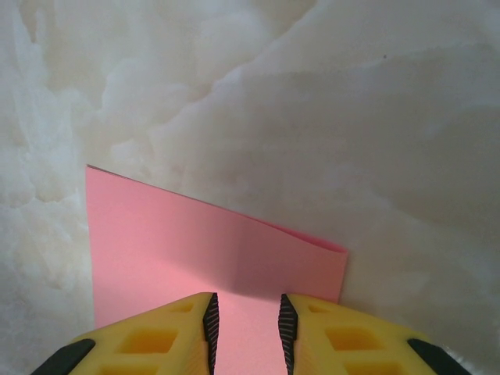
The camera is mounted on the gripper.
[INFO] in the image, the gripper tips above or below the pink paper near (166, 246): below
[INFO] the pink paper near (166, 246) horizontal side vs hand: left
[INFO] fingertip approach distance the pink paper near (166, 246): 0.02 meters
